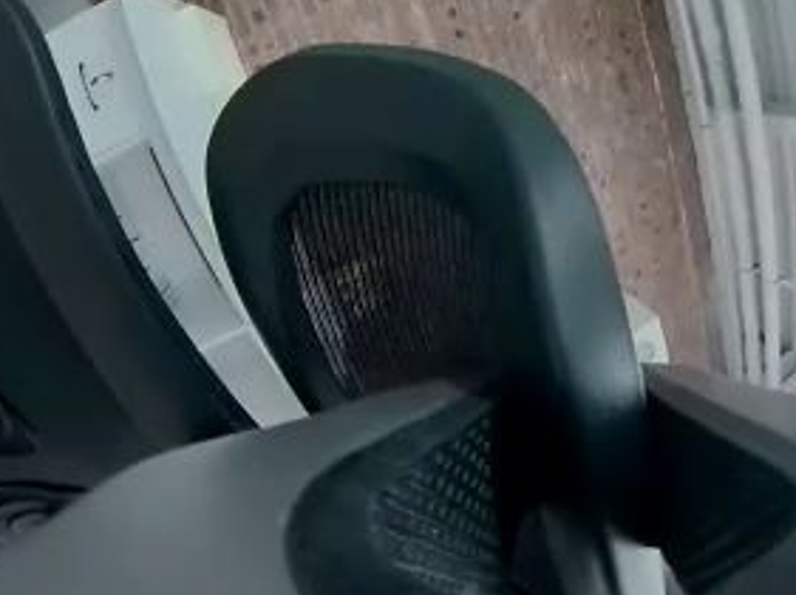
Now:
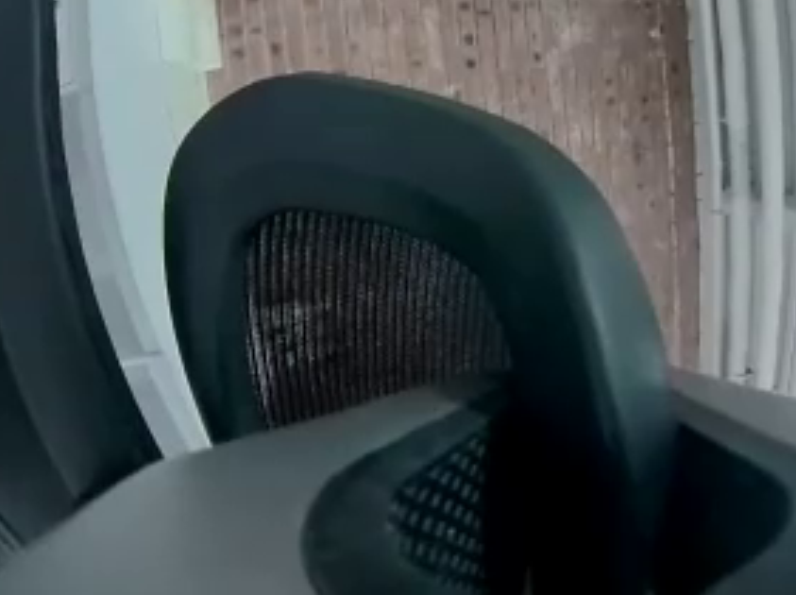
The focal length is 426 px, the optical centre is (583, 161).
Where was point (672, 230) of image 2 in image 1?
[668, 149]
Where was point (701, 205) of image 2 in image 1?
[691, 121]
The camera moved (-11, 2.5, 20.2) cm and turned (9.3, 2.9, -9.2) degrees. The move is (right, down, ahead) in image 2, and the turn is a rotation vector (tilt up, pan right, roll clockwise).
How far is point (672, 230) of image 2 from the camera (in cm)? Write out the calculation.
Match in image 1: (668, 149)
Lens distortion: small
With the camera's turn undone = (668, 149) rotated by (-9.3, -2.9, 9.2) degrees = (642, 230)
Parallax in x = 642 - 672 = -30 px
Pixels from centre = 642 - 583 = 59 px
Depth = (focal length × move right - pixels from centre × move ahead) / parallax = (426 × (-11) - 59 × 20.2) / (-30) = (-4686 - 1191.8) / (-30) = -5877.8 / (-30) = 195.9 cm
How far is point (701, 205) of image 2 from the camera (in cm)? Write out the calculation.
Match in image 1: (691, 121)
Lens distortion: small
With the camera's turn undone = (691, 121) rotated by (-9.3, -2.9, 9.2) degrees = (668, 206)
Parallax in x = 668 - 701 = -33 px
Pixels from centre = 668 - 583 = 85 px
Depth = (focal length × move right - pixels from centre × move ahead) / parallax = (426 × (-11) - 85 × 20.2) / (-33) = (-4686 - 1717) / (-33) = -6403 / (-33) = 194.0 cm
